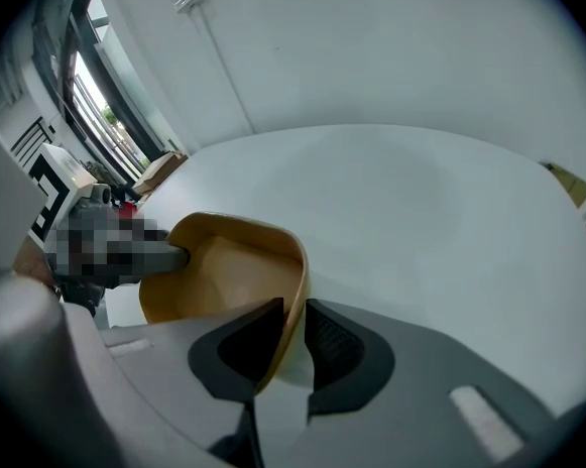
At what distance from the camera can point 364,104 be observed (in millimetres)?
278

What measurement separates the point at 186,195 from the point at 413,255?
43.4 centimetres

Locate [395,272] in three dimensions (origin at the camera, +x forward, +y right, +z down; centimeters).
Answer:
(11.2, 8.6, 3.4)

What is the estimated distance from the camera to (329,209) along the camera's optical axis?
17.1 cm

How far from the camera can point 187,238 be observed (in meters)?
0.157

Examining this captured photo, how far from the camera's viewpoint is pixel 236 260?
0.491ft

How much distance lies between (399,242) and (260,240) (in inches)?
5.11

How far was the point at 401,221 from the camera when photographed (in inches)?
5.28

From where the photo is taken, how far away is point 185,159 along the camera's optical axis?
56.8 cm

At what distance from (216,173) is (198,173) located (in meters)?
0.099

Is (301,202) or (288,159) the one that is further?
(288,159)

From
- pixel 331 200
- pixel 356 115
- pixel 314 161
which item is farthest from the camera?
pixel 356 115

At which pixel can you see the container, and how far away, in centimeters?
(230,269), 14.9 centimeters

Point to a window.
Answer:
(90,102)

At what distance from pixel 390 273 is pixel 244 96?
542 millimetres

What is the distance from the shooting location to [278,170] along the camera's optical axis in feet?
0.811

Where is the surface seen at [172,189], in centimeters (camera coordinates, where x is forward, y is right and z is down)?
(38.3, -36.2, -13.1)

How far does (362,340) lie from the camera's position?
0.055 m

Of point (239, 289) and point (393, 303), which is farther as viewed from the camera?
point (239, 289)
